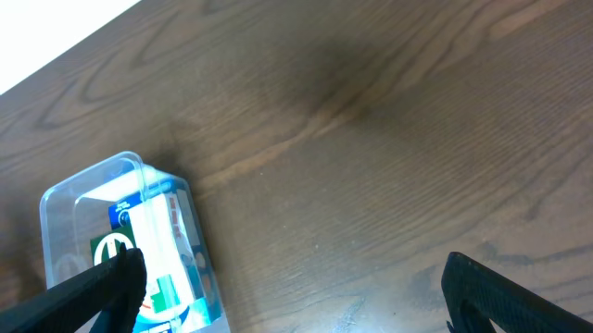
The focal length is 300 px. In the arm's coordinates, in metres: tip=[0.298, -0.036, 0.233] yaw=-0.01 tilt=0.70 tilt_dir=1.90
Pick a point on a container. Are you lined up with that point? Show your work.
Container: at (122, 203)
Where the gripper would land if lowered straight down: (355, 245)
Gap right in the picture ~ -0.270 m
Gap up in the picture ~ 0.047 m
Picture right, in the arm's axes = (cos(yaw), sin(yaw)) = (cos(-0.01), sin(-0.01)) = (1.000, -0.010)
Picture up, in the arm's axes = (-sin(yaw), cos(yaw)) = (0.010, 1.000)
Move = gap right * picture right + gap up * picture up = -0.270 * (1.000, -0.010) + 0.047 * (0.010, 1.000) = (-0.270, 0.050) m
New position = tip + move = (0.298, -0.036) + (-0.270, 0.050) = (0.028, 0.014) m
Distance to move = sqrt((-0.270)**2 + 0.050**2) = 0.275 m
Lined up (within 0.02 m)? 0.275 >= 0.02, so no
